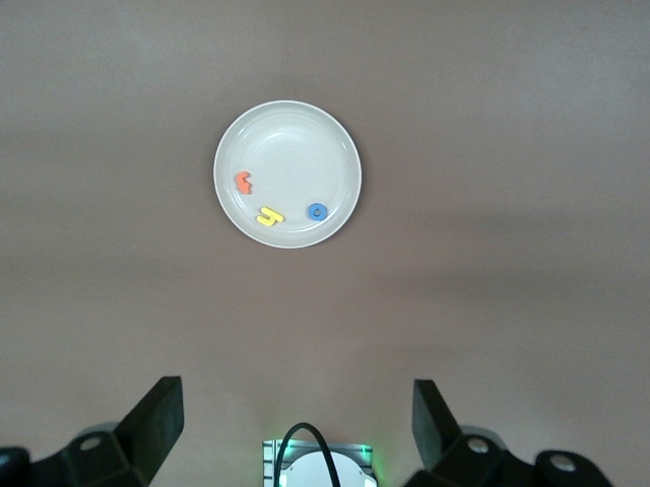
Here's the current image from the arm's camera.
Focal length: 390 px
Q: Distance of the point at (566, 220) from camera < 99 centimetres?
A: Yes.
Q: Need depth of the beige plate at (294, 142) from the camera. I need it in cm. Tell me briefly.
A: About 53.3 centimetres from the camera.
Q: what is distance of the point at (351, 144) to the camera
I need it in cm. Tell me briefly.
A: Looks like 51.5 centimetres.
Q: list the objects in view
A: A round plate, three small coloured letter-shaped pieces, two black gripper fingers and a white device with a black cable.
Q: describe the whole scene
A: A pale round plate sits on a plain greyish-brown surface with three small letter-like pieces on it, one orange, one yellow and one blue. Black gripper parts come in from the bottom left and right corners. Between them at the bottom edge is a white device with a looped black cable.
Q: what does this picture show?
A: A gripper camera's view of a light-coloured plate holding three colourful letter-shaped pieces on a plain surface.
